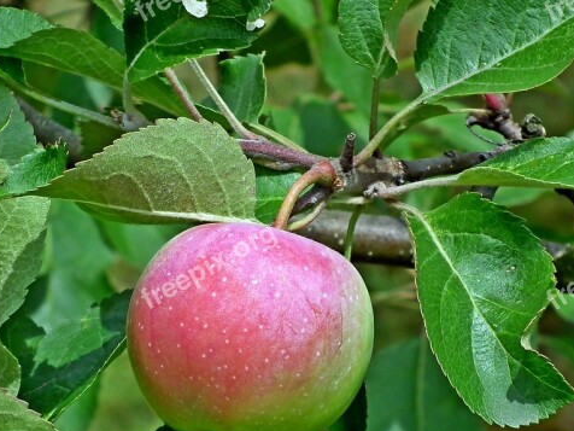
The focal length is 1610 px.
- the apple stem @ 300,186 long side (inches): 1
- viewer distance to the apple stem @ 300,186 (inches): 18
